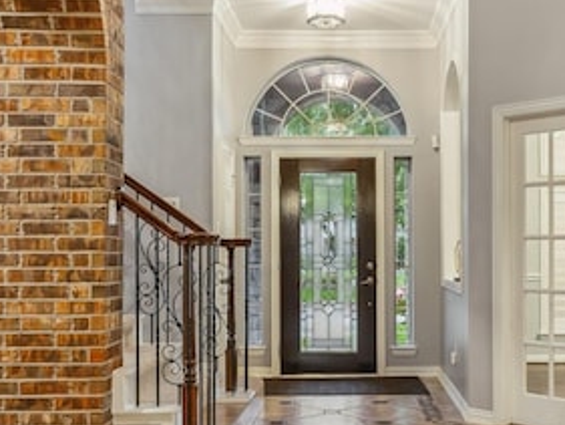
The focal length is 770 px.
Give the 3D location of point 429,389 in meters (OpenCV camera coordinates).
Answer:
(1.17, 1.41, 6.07)

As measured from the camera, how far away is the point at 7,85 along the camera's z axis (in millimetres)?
3398

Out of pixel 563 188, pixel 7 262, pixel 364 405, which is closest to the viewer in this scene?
pixel 7 262

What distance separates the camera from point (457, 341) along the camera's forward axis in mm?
5636

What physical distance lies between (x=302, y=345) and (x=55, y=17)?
417 centimetres

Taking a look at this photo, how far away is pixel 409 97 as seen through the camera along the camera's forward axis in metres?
6.85

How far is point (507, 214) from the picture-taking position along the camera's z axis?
478cm

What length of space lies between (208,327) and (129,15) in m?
3.06

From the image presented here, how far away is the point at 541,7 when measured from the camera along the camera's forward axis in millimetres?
4643

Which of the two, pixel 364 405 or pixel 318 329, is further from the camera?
pixel 318 329

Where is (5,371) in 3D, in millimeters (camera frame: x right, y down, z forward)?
(-1202, 691, 3321)

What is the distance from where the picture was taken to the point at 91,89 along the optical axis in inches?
134

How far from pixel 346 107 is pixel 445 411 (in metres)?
2.92

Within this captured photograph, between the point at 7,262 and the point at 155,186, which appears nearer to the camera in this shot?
the point at 7,262

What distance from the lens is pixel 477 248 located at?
4.92m

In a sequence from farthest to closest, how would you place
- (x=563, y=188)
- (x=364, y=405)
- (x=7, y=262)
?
(x=364, y=405) → (x=563, y=188) → (x=7, y=262)

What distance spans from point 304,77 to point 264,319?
2185mm

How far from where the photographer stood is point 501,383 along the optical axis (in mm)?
4738

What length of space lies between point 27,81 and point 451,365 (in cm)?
394

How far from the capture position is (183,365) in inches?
138

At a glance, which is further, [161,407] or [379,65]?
[379,65]

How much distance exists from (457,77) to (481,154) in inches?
44.3

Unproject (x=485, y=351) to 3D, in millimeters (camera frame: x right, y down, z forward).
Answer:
(1287, 881, 4834)
